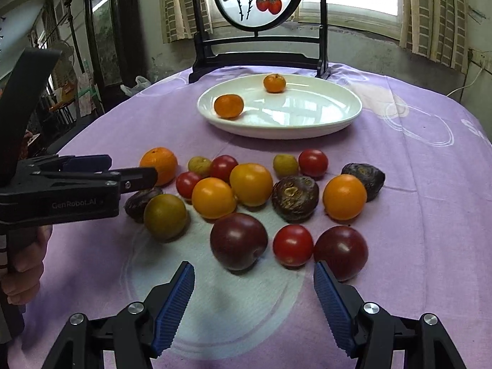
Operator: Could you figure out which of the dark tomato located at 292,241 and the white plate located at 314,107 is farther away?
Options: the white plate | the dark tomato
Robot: the white plate
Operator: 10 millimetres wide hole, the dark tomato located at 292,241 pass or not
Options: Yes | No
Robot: No
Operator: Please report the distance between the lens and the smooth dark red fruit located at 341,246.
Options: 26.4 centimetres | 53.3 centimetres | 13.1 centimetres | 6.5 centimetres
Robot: 13.1 centimetres
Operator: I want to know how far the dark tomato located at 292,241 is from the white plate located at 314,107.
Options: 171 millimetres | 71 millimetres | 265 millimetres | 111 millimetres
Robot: 265 millimetres
